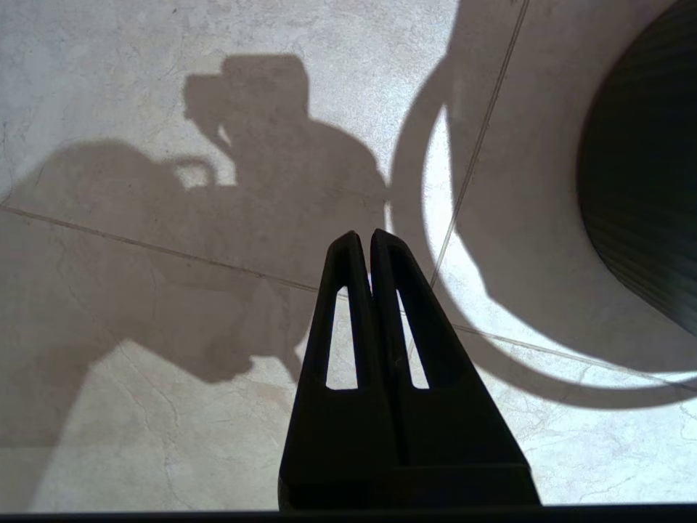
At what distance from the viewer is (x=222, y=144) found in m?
0.28

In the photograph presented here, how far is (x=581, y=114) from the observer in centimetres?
28.1

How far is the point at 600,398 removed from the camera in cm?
32.7

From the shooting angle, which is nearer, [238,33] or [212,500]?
[238,33]

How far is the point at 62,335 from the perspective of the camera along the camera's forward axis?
31.8 cm

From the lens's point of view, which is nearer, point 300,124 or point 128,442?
point 300,124

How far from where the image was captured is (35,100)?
10.90 inches

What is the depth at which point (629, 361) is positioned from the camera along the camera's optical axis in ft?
1.05

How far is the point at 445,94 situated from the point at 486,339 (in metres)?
0.16

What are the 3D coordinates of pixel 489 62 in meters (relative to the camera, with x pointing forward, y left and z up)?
(0.274, -0.080, 0.114)

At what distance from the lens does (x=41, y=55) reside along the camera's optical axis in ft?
0.89

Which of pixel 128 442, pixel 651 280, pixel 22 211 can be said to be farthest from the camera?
pixel 128 442

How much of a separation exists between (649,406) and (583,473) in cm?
6.6

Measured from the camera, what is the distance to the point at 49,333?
12.49 inches

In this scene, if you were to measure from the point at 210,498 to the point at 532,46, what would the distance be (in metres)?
0.38

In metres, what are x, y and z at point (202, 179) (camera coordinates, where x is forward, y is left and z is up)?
(0.290, 0.092, 0.051)

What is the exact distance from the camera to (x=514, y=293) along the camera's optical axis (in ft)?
1.01

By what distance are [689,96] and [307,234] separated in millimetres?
202

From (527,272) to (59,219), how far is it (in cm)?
30.3

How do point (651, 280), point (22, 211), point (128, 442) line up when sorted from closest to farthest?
point (651, 280) → point (22, 211) → point (128, 442)

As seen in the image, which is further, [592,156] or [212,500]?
[212,500]

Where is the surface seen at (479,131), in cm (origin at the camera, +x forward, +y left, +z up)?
(28.3, -7.7, 7.7)

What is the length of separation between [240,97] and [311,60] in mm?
47
